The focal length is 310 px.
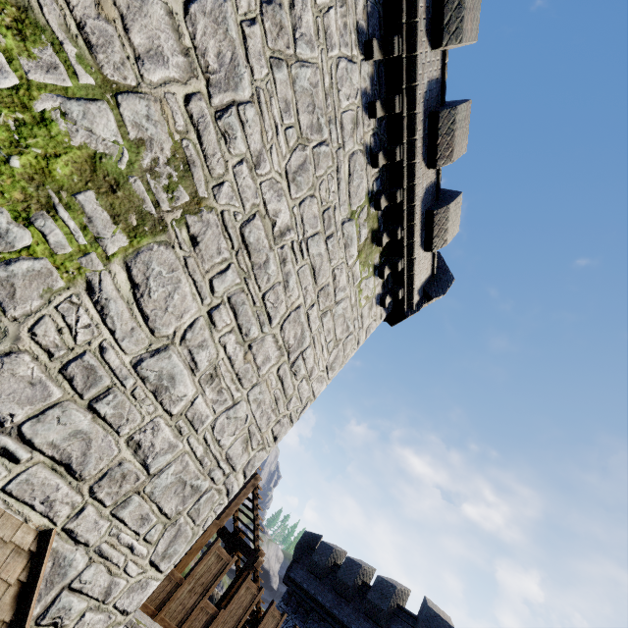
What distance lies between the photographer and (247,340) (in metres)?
5.61

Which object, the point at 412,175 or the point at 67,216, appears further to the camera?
the point at 412,175

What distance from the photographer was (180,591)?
865 cm

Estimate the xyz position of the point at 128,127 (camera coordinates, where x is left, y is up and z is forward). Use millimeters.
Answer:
(2021, 2031, 3412)

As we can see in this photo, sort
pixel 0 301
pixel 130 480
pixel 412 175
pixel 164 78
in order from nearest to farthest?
pixel 0 301 → pixel 164 78 → pixel 130 480 → pixel 412 175

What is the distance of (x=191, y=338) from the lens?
4.69 metres

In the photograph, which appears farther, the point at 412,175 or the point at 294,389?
the point at 412,175

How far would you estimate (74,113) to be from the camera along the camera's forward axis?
9.97 feet

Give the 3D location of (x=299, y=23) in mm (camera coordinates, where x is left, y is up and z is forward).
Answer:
(219, 4470, 4824)

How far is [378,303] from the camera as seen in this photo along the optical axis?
31.2 feet

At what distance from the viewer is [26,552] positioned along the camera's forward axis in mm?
3547

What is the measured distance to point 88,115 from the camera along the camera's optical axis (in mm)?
3129

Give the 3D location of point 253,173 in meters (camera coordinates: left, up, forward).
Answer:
(0.93, 2.17, 4.84)

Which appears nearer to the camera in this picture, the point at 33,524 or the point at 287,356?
the point at 33,524

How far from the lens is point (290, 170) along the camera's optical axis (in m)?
5.42

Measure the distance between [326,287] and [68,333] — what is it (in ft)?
15.8

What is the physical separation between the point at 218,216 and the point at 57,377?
2775 mm

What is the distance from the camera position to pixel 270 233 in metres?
5.40

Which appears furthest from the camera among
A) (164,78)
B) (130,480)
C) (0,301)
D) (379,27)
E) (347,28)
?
(379,27)

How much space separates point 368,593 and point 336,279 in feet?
61.0

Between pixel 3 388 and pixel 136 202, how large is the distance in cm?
234

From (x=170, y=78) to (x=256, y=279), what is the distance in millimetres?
2856

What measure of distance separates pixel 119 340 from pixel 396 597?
20079 millimetres
